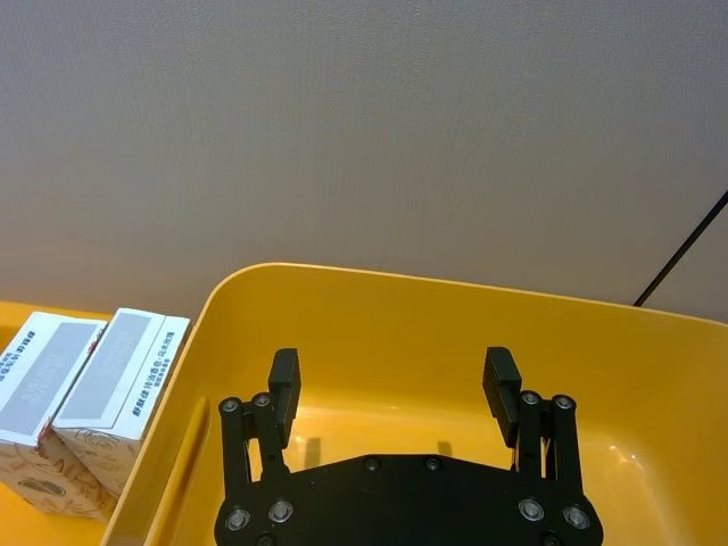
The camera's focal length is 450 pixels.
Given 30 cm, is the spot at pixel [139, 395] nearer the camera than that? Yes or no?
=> yes
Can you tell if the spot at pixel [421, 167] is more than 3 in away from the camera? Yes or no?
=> yes
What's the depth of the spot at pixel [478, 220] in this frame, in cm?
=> 21.1 cm
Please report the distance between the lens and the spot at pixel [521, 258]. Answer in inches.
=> 8.9 in
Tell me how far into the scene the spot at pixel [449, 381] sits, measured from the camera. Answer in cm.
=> 28.8 cm
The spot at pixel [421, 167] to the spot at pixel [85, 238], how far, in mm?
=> 180 mm
